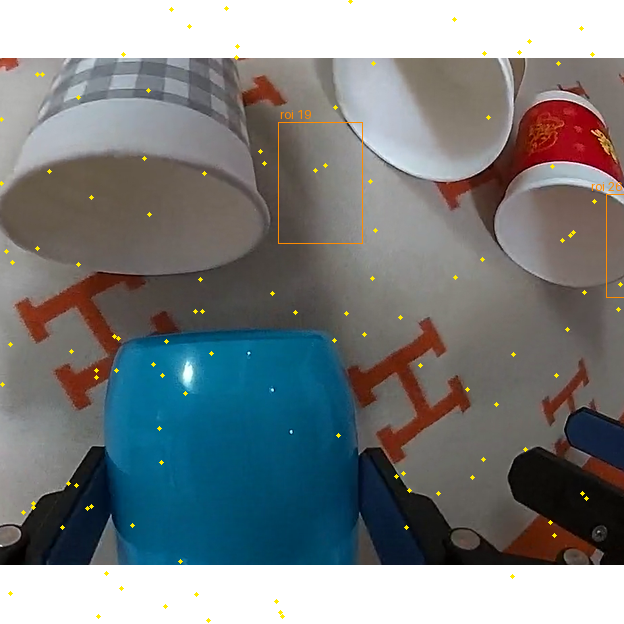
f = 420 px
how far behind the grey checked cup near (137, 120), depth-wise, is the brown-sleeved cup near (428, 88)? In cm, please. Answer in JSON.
{"answer_cm": 7.7}
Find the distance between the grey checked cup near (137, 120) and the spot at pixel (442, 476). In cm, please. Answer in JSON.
{"answer_cm": 17.4}
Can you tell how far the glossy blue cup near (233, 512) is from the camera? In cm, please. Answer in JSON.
{"answer_cm": 8.5}
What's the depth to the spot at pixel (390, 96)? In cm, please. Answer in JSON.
{"answer_cm": 16.0}
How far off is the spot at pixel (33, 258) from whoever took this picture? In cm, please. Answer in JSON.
{"answer_cm": 12.5}
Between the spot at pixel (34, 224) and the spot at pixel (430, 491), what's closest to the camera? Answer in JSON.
{"answer": "spot at pixel (34, 224)"}
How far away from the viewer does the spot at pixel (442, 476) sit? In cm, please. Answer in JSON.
{"answer_cm": 16.9}
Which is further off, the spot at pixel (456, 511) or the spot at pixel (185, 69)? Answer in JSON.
{"answer": "spot at pixel (456, 511)"}
